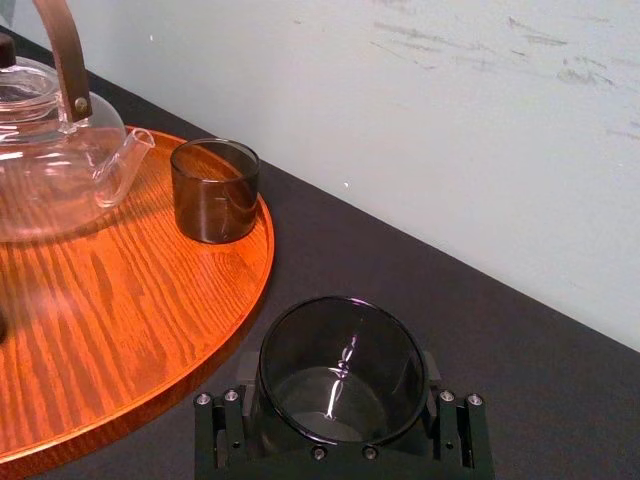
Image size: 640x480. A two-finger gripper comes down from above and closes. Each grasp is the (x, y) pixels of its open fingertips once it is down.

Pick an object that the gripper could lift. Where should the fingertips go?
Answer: [[157, 187], [269, 193]]

